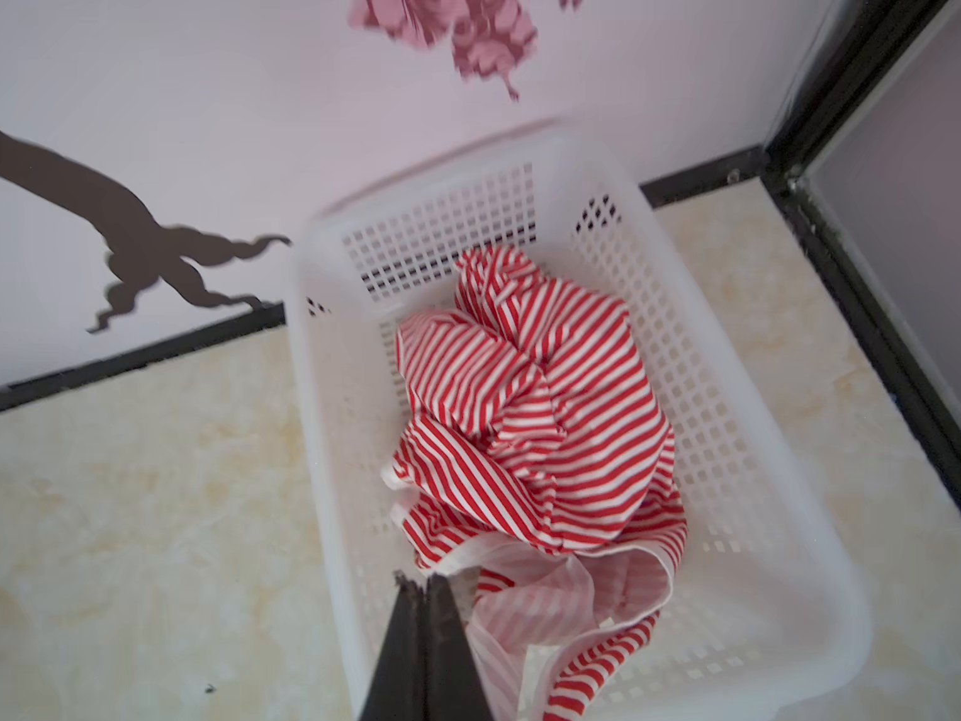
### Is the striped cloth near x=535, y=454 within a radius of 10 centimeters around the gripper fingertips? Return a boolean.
false

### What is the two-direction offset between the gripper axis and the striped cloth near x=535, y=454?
right by 7.4 centimeters and down by 9.7 centimeters

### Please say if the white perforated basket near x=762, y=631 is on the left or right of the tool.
right

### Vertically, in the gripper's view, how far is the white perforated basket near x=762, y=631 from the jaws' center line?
down by 13.4 centimeters

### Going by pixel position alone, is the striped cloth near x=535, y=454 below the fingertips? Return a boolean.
false

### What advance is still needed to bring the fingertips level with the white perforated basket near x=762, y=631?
roughly 8.4 centimeters

